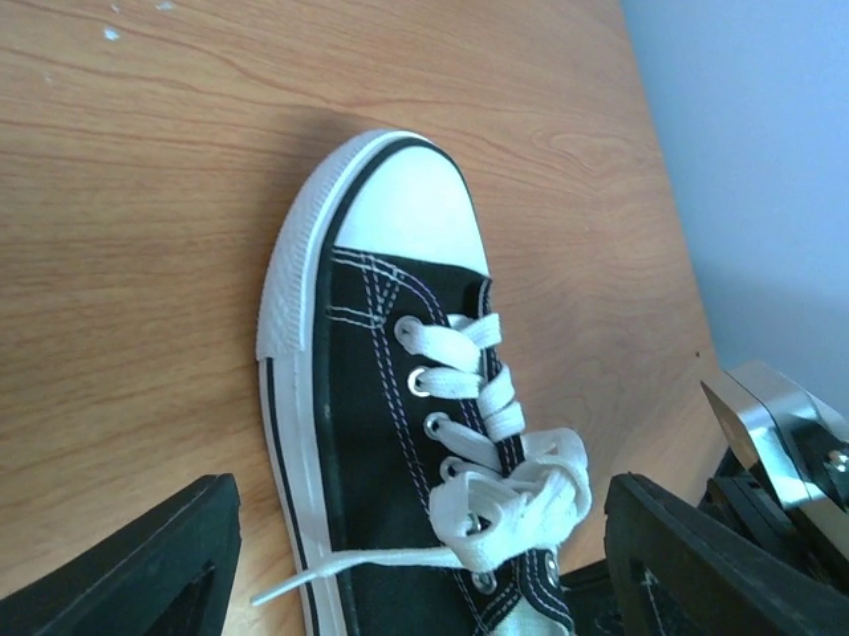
### Does the ray from the fingers go within 2 centimetres of the shoe located at 385,510? True or false?
False

### From the fingertips, how far forward (along the gripper axis) is the shoe located at 385,510 (cm)?
Roughly 4.6 centimetres

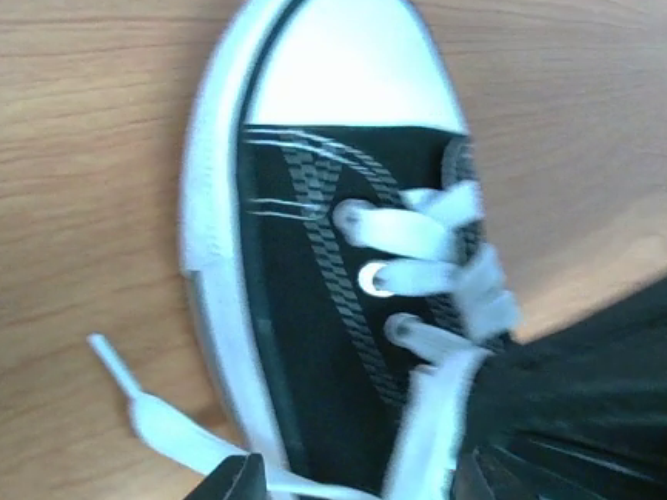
### From the fingertips, how far forward (along the gripper axis) is the sneaker located at 351,302 (cm)?
Roughly 6.6 centimetres

